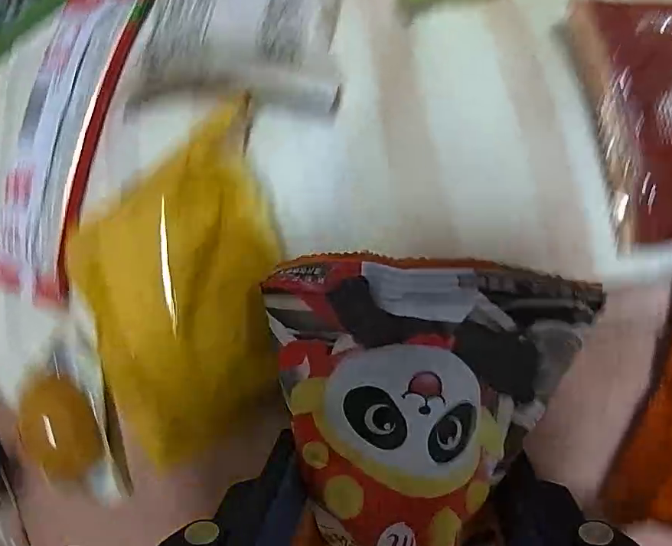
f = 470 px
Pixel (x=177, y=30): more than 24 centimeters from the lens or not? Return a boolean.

false

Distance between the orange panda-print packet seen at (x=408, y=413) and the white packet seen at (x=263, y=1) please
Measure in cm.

around 12.3 centimeters

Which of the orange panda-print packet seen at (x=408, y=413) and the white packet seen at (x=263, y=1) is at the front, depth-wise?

the orange panda-print packet

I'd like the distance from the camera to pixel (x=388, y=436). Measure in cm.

around 8.1 centimeters

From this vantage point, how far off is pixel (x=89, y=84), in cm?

around 15.8 centimeters

